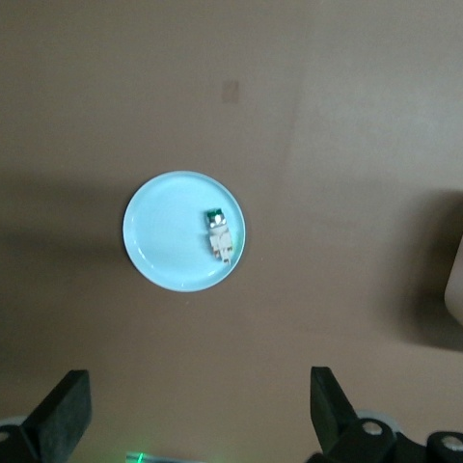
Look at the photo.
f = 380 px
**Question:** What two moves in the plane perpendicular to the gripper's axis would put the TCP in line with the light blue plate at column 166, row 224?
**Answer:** The in-plane displacement from the gripper axis to the light blue plate at column 166, row 224 amounts to 8.2 centimetres to the left and 4.4 centimetres up.

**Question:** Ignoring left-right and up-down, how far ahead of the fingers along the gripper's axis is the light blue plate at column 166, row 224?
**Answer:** Roughly 41.4 centimetres.

